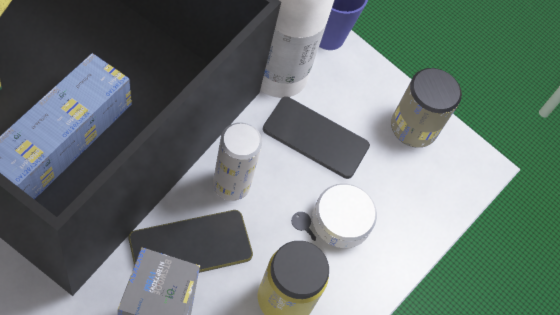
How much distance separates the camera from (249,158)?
101.8 cm

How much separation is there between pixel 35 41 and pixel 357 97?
488 millimetres

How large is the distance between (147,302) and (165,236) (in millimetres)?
228

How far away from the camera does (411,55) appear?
92.18 inches

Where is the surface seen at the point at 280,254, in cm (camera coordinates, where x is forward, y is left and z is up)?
(97.7, -0.1, -11.5)

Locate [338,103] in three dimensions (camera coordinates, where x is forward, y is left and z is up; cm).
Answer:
(123.0, -8.8, 8.1)

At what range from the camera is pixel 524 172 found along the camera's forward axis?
221.6 centimetres

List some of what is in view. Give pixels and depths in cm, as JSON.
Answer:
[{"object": "phone", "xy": [198, 240], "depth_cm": 108.9}, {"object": "key", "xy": [302, 223], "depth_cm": 112.8}, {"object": "jar", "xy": [293, 282], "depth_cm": 96.3}, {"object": "box", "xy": [156, 307], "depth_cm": 86.0}]

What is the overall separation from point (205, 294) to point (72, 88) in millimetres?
328

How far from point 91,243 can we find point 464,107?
152.8 cm

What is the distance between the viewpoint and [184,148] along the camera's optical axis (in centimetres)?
105.8

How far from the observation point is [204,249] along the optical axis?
108.4 centimetres

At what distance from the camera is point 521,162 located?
7.315ft

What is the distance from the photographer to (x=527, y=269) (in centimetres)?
208.5

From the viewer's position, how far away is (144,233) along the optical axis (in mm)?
1082
